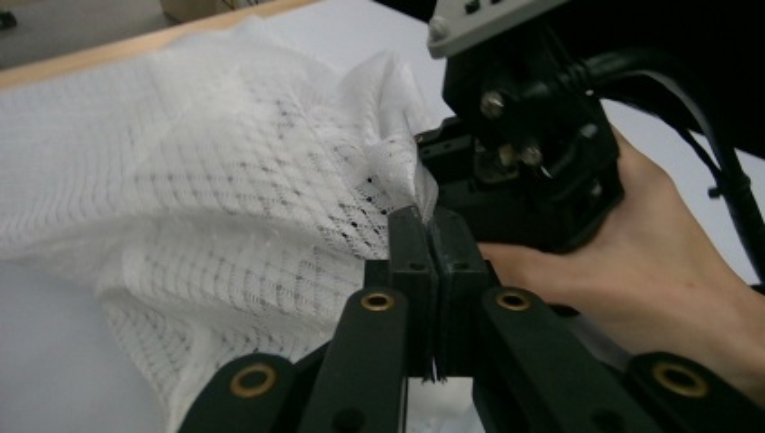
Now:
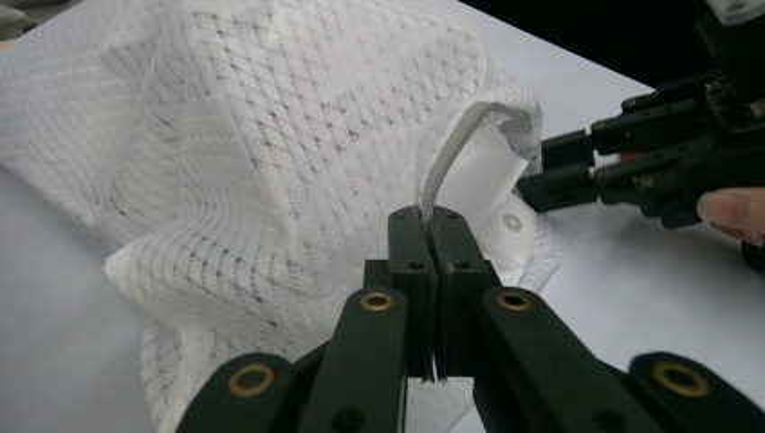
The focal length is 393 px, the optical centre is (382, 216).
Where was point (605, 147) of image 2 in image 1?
moved
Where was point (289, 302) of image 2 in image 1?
[222, 335]
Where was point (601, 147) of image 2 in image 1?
moved
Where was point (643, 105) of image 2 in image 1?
moved
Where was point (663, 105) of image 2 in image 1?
moved
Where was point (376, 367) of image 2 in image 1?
on the gripper
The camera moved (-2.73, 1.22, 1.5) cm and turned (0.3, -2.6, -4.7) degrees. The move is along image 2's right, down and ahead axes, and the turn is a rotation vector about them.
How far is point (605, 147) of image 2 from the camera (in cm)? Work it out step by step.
Match in image 1: it moved, so can't triangulate
Depth ~ 22.8 cm
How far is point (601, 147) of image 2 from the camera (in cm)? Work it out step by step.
Match in image 1: it moved, so can't triangulate
Depth ~ 22.8 cm
